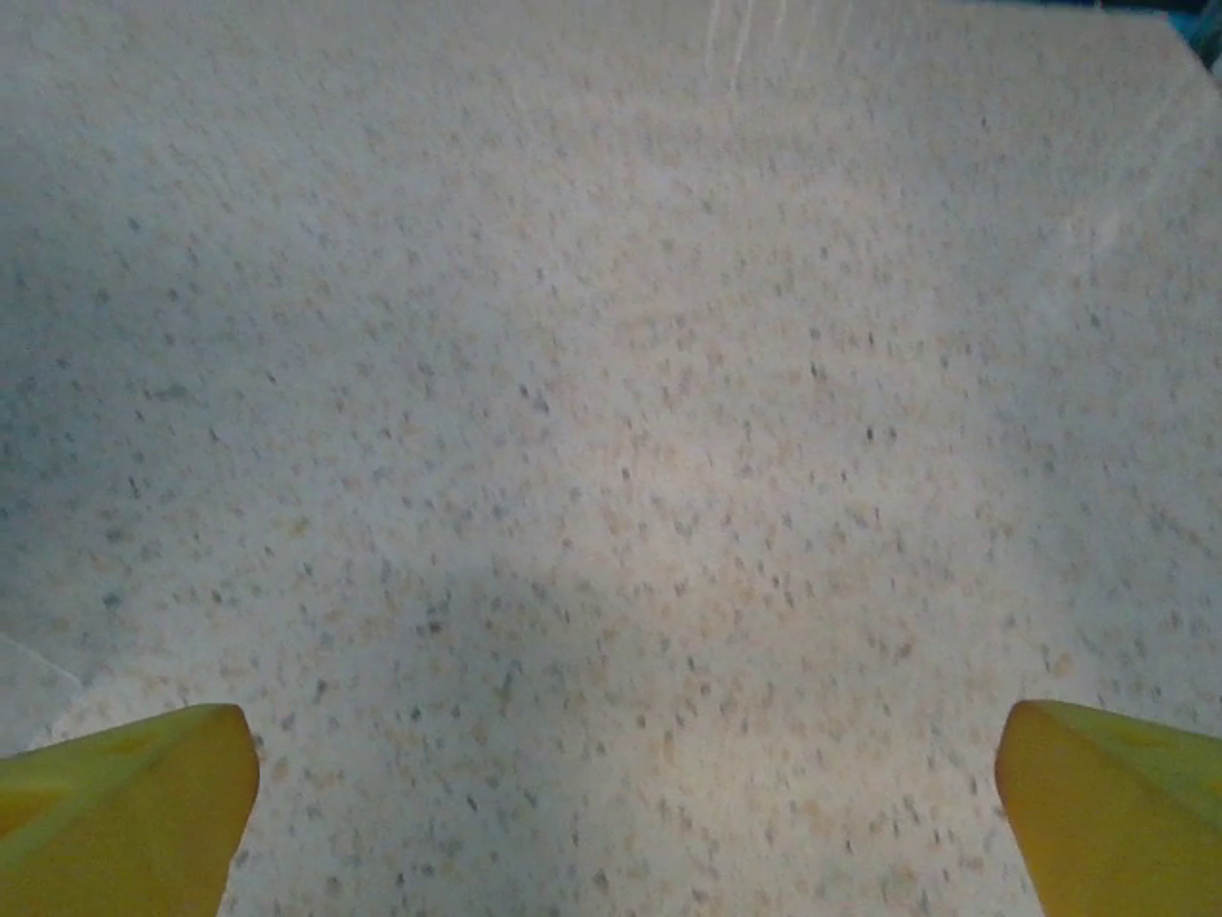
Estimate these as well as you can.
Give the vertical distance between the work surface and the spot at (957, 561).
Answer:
about 0.0 cm
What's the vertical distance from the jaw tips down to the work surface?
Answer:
about 7.2 cm
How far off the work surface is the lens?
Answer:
about 16.9 cm
